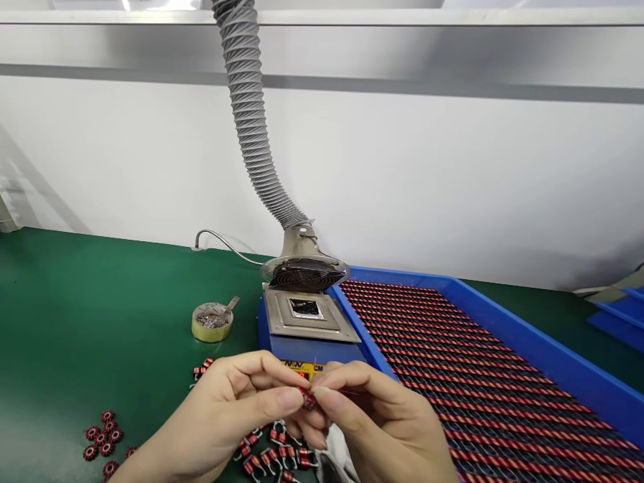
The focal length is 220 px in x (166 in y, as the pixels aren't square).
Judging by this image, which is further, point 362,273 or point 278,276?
point 362,273

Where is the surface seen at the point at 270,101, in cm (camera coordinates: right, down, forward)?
(-11.8, -46.0, 55.8)

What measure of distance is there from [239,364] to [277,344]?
0.217 metres

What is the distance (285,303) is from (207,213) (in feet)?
1.545

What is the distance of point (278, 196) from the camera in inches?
22.92

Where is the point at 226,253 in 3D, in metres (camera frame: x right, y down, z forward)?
(-0.321, 0.061, 0.759)

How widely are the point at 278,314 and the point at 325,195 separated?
50.1cm

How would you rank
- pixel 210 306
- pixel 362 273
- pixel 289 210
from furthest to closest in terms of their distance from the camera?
pixel 362 273, pixel 289 210, pixel 210 306

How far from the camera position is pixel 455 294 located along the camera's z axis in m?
0.829

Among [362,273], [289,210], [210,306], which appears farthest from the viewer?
[362,273]

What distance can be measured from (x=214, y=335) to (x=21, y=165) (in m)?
0.974

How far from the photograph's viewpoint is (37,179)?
0.465 metres

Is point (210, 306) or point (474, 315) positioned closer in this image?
point (210, 306)

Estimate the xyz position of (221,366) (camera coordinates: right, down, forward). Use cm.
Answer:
(-7.0, 12.6, 15.5)

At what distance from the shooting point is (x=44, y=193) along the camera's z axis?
0.499 m

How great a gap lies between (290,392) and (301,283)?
35.5 centimetres

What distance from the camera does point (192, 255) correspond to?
709 millimetres

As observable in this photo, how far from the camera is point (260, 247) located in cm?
80.3

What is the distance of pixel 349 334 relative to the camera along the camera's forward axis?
0.430 metres

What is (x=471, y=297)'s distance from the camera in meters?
0.798

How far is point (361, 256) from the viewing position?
35.57 inches

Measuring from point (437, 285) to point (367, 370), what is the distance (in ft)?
2.427
